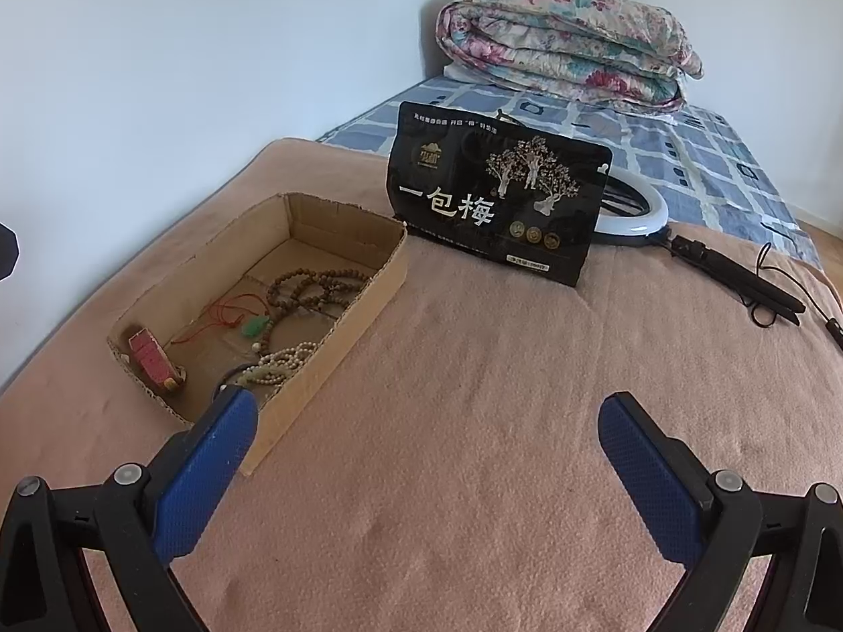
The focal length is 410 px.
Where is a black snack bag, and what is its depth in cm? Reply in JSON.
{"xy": [515, 194], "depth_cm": 41.3}
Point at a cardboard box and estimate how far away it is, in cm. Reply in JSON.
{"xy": [292, 230], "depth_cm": 46.3}
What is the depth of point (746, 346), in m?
0.347
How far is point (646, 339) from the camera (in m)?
0.362
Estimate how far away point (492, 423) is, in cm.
29.8
